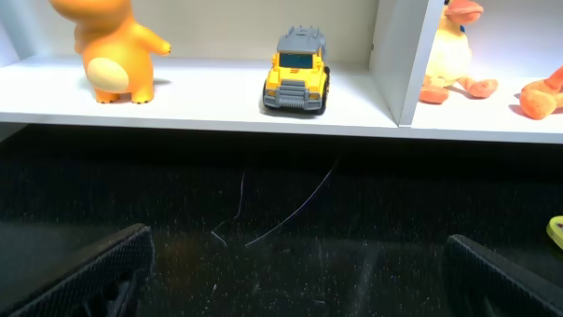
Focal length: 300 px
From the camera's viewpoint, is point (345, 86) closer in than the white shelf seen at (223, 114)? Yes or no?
no
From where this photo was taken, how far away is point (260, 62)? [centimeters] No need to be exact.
44cm
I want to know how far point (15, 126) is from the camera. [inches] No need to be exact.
18in
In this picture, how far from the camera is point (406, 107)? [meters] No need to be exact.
0.28m
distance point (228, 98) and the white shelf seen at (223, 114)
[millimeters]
39mm
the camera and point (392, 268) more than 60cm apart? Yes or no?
no
